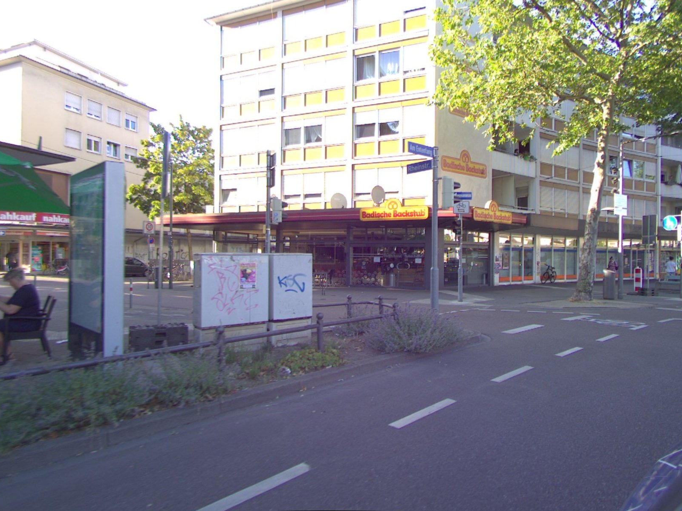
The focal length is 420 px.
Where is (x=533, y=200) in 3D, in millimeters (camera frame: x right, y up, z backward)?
(11467, 3147, -25416)

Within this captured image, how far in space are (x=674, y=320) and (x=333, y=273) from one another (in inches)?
538

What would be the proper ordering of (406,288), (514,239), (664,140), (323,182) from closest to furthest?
(406,288), (323,182), (514,239), (664,140)

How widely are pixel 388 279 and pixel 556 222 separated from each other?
356 inches

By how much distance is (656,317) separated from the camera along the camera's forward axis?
10.9 meters

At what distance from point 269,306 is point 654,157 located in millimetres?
35520

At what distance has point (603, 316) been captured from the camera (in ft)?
35.6

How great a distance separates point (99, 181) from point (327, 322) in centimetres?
3494

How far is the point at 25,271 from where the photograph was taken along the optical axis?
18.9ft

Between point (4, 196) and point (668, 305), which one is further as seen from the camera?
point (668, 305)

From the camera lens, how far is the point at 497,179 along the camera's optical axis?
25363 mm

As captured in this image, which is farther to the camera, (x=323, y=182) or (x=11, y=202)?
(x=323, y=182)

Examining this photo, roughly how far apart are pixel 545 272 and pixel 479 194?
7729 mm

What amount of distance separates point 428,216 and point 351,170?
5.32 meters

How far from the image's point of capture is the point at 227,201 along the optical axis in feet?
79.2

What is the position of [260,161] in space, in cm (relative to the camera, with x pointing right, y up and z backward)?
(-445, 501, -2323)

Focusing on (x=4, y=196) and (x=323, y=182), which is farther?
(x=323, y=182)

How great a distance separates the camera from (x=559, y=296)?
665 inches

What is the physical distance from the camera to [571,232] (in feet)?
87.3

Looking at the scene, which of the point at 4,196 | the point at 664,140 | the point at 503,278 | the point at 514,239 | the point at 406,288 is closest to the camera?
the point at 4,196

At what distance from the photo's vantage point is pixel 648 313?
37.8ft

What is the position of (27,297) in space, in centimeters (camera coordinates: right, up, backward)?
(-426, -56, -566)

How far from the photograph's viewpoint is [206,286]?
6.24 m
